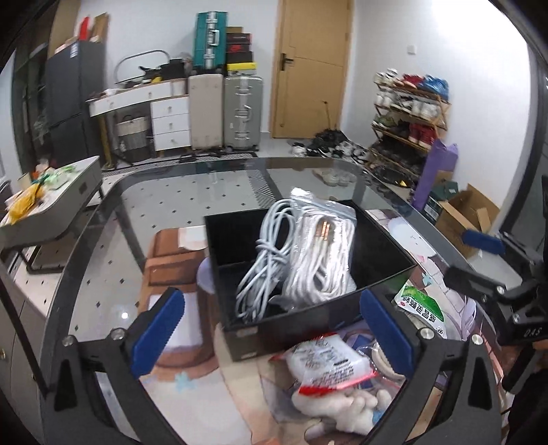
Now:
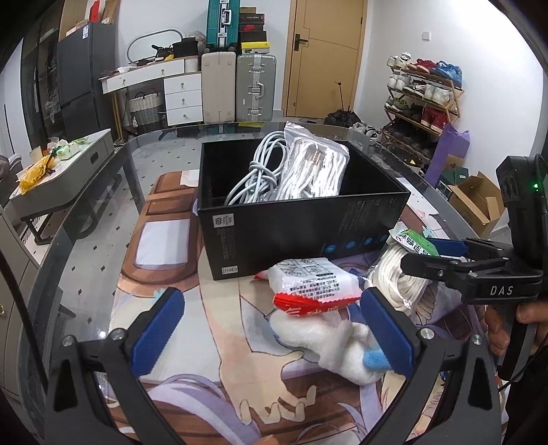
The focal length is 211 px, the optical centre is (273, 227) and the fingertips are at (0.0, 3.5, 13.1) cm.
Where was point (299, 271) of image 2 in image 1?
[317, 360]
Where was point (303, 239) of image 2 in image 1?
[317, 326]
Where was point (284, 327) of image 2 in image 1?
[306, 405]
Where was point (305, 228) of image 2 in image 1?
[320, 319]
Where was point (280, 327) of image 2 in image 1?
[302, 405]
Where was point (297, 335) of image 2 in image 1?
[317, 410]
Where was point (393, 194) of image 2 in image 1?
[400, 272]
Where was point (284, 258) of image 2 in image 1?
[300, 341]
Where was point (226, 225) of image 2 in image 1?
[249, 334]
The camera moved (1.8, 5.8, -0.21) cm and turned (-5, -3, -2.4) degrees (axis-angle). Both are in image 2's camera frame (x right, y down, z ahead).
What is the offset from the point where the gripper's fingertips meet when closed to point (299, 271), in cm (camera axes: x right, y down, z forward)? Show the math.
Match in image 1: (317, 360)
Lens distortion: too large to triangulate
Depth by eye ≈ 13.7 cm
Right of the camera = (x - centre x) · depth / focal length = (299 - 273) · 13.7 / 211 = 1.7 cm
Down from the camera = (y - centre y) · depth / focal length = (271 - 227) · 13.7 / 211 = 2.9 cm
From the fingertips = (right, down, depth) - fingertips = (1.7, 2.9, 13.7) - (0.0, 3.5, 13.1) = (1.7, -0.6, 0.6) cm
Between the fingers? maybe
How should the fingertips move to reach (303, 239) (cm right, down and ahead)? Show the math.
Match in image 1: (317, 326)
Lens distortion: too large to triangulate
Depth by eye ≈ 16.1 cm
Right of the camera = (x - centre x) · depth / focal length = (303 - 273) · 16.1 / 211 = 2.3 cm
Down from the camera = (y - centre y) · depth / focal length = (239 - 227) · 16.1 / 211 = 0.9 cm
From the fingertips = (right, down, depth) - fingertips = (2.3, 0.9, 16.1) - (0.0, 3.5, 13.1) = (2.3, -2.6, 3.0) cm
Between the fingers? no
